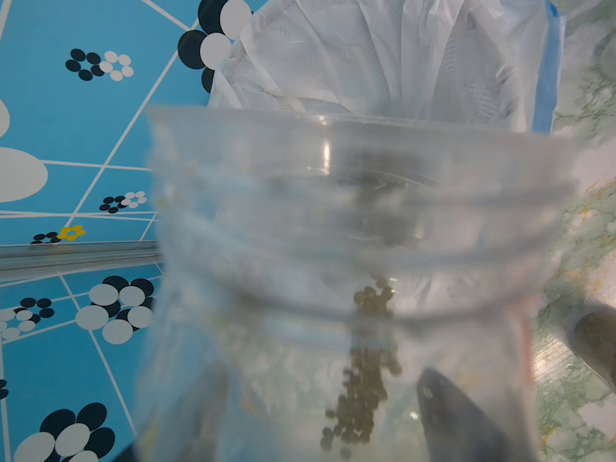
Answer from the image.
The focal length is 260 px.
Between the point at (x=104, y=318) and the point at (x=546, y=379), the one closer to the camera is the point at (x=546, y=379).
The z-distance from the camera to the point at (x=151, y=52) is 0.367 m.
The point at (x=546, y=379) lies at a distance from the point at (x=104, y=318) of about 0.682 m.
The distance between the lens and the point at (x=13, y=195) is 0.399 m.
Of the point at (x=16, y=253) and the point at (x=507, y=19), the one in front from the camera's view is the point at (x=507, y=19).
